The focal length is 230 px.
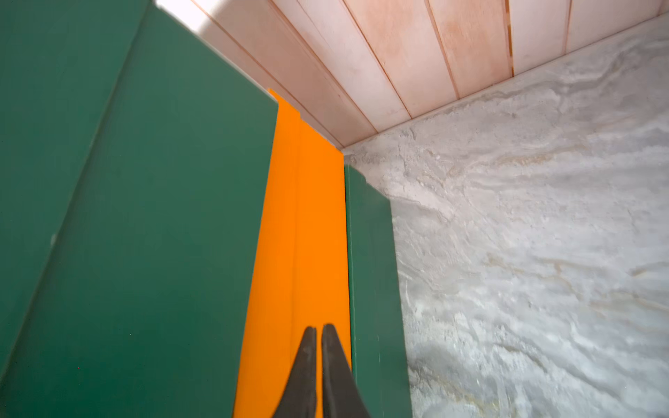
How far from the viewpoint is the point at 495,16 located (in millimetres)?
262

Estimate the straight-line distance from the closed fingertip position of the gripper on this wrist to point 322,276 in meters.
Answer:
0.11

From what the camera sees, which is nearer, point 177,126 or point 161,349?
point 161,349

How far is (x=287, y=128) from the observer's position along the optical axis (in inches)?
8.29

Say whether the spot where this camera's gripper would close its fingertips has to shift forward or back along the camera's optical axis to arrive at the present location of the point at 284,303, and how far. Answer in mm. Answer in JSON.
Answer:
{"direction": "forward", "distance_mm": 68}

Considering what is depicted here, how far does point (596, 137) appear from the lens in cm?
23.5

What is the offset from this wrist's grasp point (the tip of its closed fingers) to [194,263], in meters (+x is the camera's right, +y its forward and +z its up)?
(-0.064, 0.022, 0.024)

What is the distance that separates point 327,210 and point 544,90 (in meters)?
0.29

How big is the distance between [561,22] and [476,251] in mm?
253

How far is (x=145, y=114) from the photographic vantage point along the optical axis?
11.2cm

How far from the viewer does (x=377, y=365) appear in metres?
0.23

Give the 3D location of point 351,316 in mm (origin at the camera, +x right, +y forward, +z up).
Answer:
(29, 221, -97)

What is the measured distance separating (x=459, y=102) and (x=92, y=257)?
1.359 feet

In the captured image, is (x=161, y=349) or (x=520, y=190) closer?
(x=161, y=349)

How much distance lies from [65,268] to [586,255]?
1.199 feet

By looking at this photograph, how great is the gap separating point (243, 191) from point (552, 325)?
0.978 ft

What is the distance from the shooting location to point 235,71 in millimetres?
162

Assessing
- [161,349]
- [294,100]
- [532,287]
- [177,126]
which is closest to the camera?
[161,349]

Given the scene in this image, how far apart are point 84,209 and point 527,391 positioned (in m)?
0.35

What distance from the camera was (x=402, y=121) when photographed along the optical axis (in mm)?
414

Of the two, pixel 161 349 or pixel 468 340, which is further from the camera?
pixel 468 340

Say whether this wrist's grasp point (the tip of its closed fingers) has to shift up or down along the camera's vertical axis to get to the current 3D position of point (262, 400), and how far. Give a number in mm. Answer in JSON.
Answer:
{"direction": "down", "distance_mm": 54}

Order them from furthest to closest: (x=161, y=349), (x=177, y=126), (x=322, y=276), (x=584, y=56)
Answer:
(x=584, y=56), (x=322, y=276), (x=177, y=126), (x=161, y=349)

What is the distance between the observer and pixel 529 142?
270mm

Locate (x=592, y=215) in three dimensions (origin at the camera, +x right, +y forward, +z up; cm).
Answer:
(25.8, 22.2, -0.8)

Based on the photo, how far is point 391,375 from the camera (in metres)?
0.25

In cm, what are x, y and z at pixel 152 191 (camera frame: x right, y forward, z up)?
(-7.8, 10.8, 0.6)
